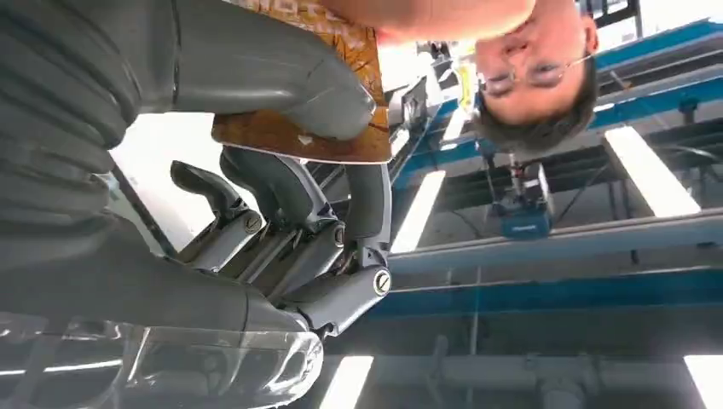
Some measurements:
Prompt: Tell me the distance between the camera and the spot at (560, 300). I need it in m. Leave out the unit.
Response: 2.37

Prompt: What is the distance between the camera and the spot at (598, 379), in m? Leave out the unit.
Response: 1.78

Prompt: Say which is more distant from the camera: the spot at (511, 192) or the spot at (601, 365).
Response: spot at (511, 192)

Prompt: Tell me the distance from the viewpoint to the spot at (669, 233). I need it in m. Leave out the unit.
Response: 2.09

